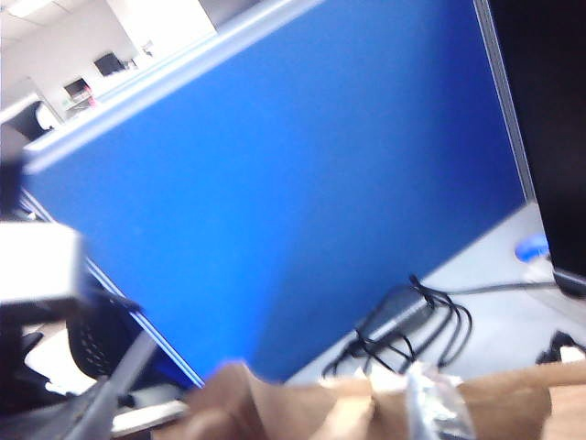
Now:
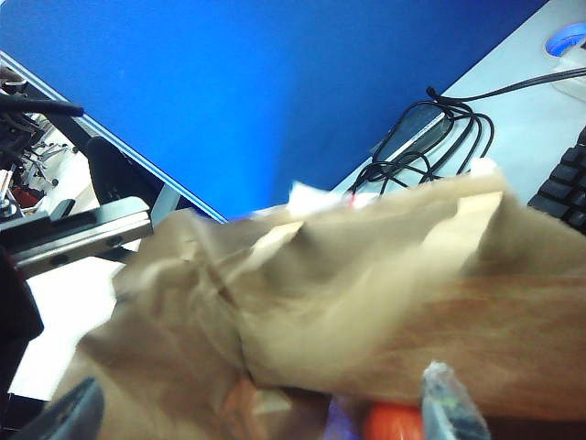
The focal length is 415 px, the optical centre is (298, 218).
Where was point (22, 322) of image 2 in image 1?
moved
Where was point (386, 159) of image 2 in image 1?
[371, 337]
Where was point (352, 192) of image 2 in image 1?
[334, 366]
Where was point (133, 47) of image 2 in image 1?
[154, 210]
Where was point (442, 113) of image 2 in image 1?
[424, 299]
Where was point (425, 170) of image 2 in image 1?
[407, 353]
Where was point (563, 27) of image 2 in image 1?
[530, 236]
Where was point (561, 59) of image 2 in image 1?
[529, 266]
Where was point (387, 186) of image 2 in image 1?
[370, 364]
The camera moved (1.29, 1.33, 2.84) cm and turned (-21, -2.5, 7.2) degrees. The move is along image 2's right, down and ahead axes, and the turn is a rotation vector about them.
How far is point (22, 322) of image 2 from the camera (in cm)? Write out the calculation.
In image 1: it moved, so can't triangulate
Estimated depth ≈ 15.8 cm
